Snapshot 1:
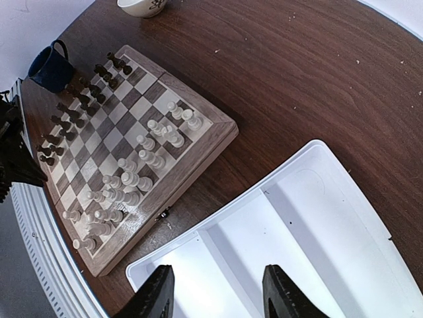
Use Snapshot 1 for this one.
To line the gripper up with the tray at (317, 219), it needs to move 0.114 meters right.
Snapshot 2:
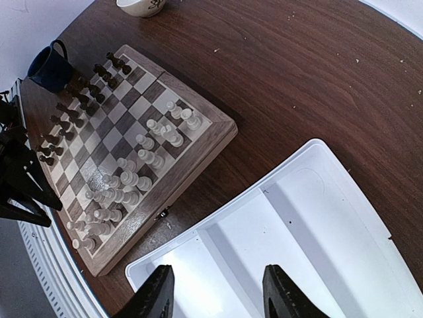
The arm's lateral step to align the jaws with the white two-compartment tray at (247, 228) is 0.035 meters right.
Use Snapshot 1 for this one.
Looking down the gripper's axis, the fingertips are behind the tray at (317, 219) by 0.120 meters.
